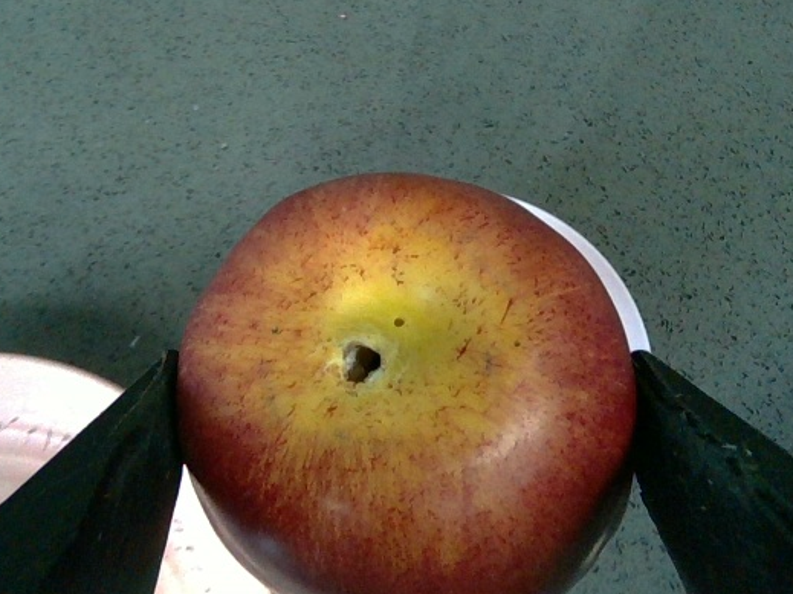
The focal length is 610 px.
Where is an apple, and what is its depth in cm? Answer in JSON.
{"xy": [407, 387], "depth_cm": 8.0}
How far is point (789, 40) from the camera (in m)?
0.347
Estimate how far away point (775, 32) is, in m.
0.350
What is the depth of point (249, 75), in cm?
31.8
